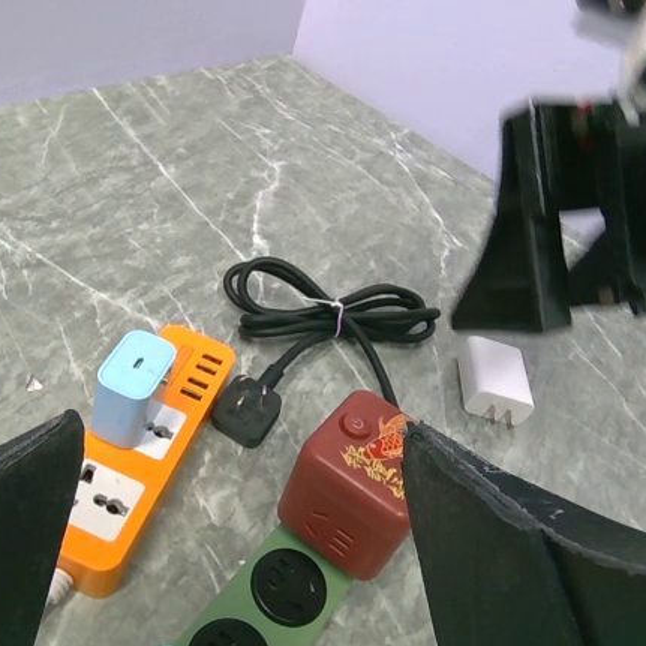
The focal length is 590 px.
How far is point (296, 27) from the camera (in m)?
0.81
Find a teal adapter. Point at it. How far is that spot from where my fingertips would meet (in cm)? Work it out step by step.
Where the fingertips would meet: pixel (239, 433), depth ≈ 14.9 cm
Teal adapter: pixel (134, 370), depth ≈ 27.8 cm
Ahead = object depth - fingertip depth = 27.8 - 14.9 = 12.9 cm
Right of the fingertips ≈ -5.5 cm
Down from the fingertips ≈ -1.4 cm
Total distance = √(ahead² + right² + down²) = √(12.9² + (-5.5)² + (-1.4)²) = 14.1 cm
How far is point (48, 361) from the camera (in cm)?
36.0
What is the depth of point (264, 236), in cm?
50.9
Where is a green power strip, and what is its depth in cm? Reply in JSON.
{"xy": [290, 643], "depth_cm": 25.7}
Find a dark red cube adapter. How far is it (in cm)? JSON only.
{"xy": [343, 498], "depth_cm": 24.8}
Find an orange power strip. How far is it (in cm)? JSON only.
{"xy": [93, 561], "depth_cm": 25.7}
